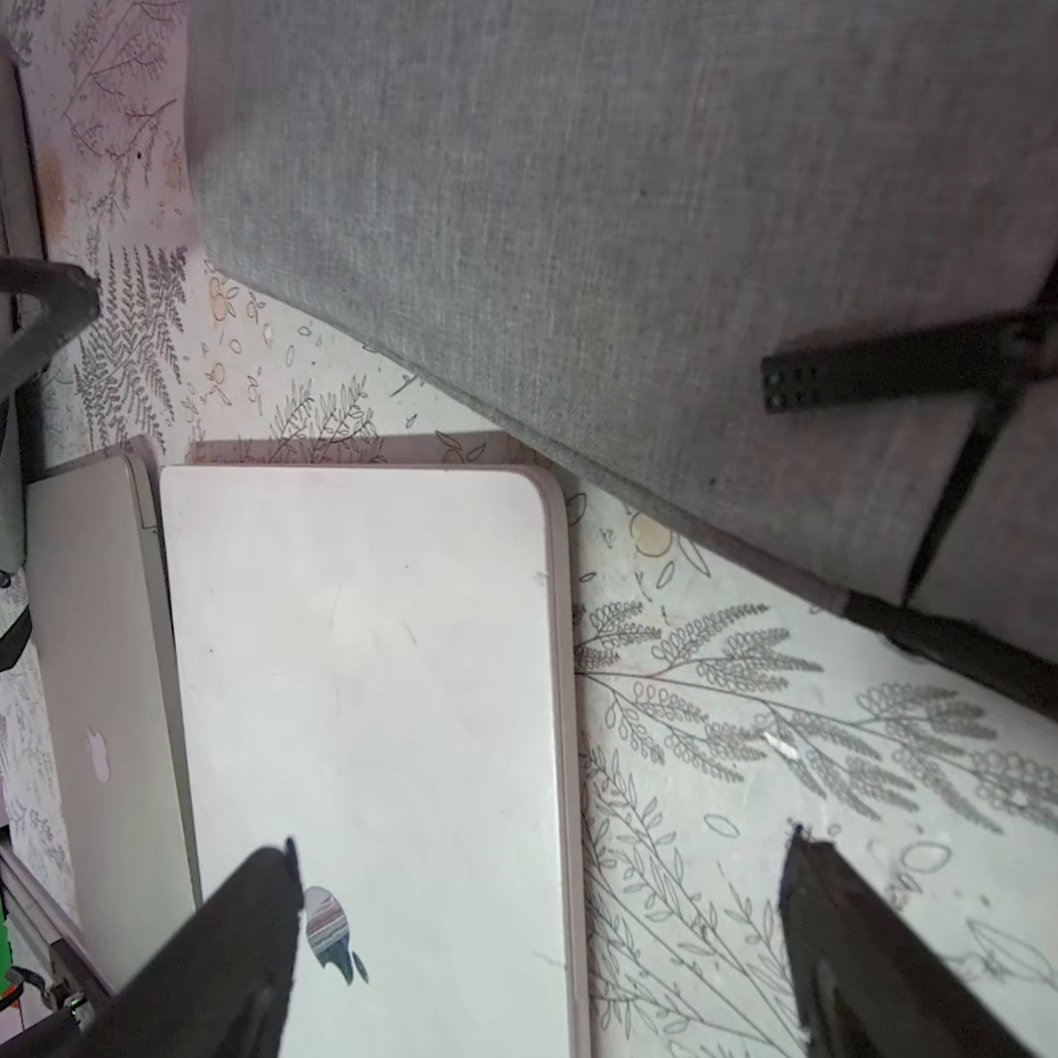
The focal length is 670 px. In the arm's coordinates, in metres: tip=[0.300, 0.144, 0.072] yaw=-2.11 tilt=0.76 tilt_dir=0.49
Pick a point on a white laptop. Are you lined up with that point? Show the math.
White laptop: pixel (365, 591)
Going straight down, the gripper lands at: (724, 744)
Error right in the image ≈ -0.115 m
Error up in the image ≈ 0.017 m
Image right, in the arm's axes = (cos(yaw), sin(yaw)) = (cos(-2.11), sin(-2.11)) = (-0.513, -0.858)
Image up, in the arm's axes = (-sin(yaw), cos(yaw)) = (0.858, -0.513)
Move = error right × image right + error up × image up = -0.115 × (-0.513, -0.858) + 0.017 × (0.858, -0.513) = (0.074, 0.090) m
Target = tip + move = (0.300, 0.144) + (0.074, 0.090) = (0.374, 0.234) m
Length of the move = √(0.074² + 0.090²) = 0.117 m
Lined up (within 0.02 m)? 0.117 ≥ 0.02, so no
